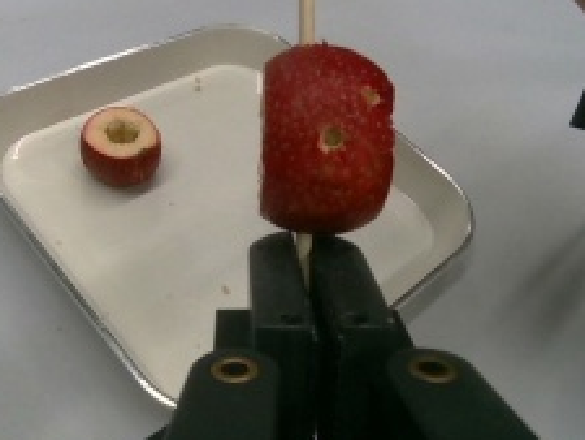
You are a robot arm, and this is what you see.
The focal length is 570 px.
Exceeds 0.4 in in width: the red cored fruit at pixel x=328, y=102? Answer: Yes.
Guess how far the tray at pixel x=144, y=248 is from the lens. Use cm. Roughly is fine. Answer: Maybe 20 cm.
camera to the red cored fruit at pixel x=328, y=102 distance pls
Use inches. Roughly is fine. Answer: I'd say 3 in.
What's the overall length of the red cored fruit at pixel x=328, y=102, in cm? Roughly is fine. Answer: Roughly 3 cm.
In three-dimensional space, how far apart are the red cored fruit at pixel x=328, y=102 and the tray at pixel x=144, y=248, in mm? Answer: About 122 mm, straight-line.
